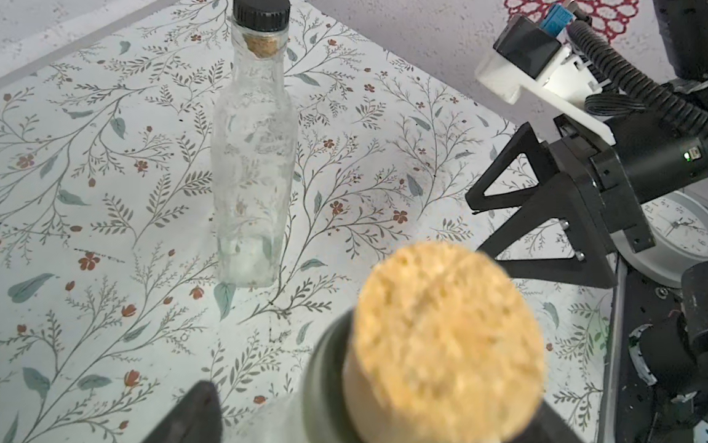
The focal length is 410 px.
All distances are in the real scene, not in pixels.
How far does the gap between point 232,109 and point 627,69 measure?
0.713ft

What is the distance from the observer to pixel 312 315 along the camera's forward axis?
401 millimetres

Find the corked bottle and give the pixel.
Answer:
(437, 356)

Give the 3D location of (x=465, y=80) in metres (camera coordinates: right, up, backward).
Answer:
(0.191, 0.228, -0.677)

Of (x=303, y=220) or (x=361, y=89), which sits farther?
(x=361, y=89)

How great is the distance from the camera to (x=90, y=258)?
15.18 inches

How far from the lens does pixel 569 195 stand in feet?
0.75

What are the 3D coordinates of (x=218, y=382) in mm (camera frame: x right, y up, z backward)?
(-109, -120, -359)

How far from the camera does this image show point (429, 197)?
19.65 inches

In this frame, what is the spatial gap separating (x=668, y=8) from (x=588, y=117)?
0.07 meters

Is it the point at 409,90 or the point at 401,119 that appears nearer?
the point at 401,119

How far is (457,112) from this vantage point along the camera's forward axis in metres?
0.59

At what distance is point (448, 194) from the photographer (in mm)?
508

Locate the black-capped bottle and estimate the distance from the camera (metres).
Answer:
(253, 147), 0.254 metres

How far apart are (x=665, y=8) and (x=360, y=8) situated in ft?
1.80

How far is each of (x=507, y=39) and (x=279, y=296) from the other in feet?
0.94

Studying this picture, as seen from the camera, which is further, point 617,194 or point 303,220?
point 303,220

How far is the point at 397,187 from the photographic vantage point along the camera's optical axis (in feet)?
1.63

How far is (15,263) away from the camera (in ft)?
1.22
